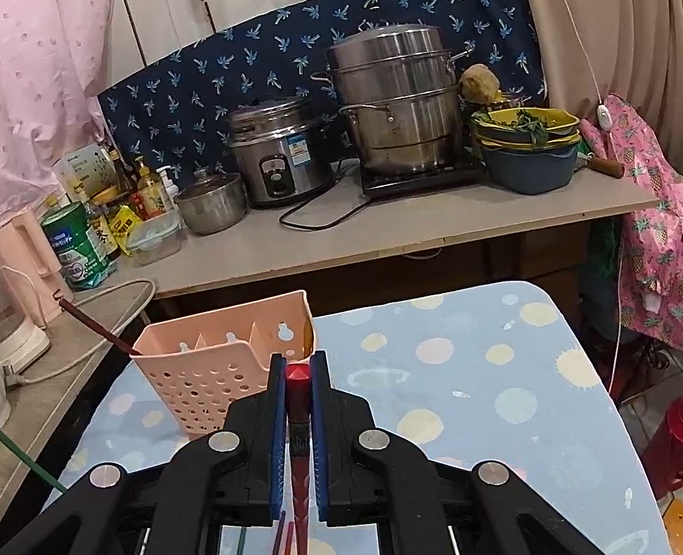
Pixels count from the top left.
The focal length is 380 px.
Measured in 3D, the distance from the spot at pixel column 602, row 135 to the spot at pixel column 128, row 201 is 138.1 cm.
The spot at pixel column 600, row 435 and the spot at pixel column 134, row 14 differ in depth, and the closer of them is the spot at pixel column 600, row 435.
The spot at pixel column 128, row 201 is at a depth of 98.6 cm.
The scene depth at the spot at pixel column 541, row 4 is 74.8 cm.
